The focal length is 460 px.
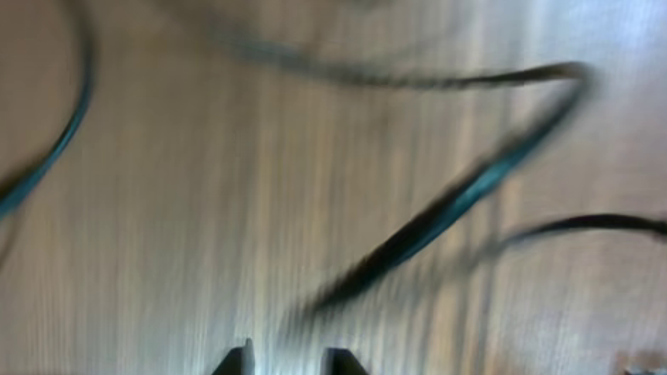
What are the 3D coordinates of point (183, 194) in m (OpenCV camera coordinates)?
(-0.090, 0.004, 0.267)

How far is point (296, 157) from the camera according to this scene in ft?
0.87

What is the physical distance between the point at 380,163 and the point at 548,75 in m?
0.10

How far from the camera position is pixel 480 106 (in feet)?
0.86

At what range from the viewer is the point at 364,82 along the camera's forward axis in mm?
260

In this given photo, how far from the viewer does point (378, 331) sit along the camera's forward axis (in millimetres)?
283

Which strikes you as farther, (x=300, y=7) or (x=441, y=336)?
(x=441, y=336)

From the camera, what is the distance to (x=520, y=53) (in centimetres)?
26.0

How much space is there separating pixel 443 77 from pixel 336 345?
171mm

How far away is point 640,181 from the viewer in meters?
0.27

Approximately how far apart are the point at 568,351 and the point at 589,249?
0.06 metres

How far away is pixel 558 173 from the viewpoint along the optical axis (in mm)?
270

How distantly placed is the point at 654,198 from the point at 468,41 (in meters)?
0.14

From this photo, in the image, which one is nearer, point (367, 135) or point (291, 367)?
point (367, 135)

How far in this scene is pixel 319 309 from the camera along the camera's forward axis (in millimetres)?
279

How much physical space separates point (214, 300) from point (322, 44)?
0.17 metres

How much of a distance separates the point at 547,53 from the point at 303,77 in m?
0.13

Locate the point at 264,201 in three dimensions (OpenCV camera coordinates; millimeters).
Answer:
(-41, 8, 269)

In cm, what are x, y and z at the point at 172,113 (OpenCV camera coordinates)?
(-9.4, -4.3, 26.0)

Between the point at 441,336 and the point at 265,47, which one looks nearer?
the point at 265,47

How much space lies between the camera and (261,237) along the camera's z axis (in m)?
0.27
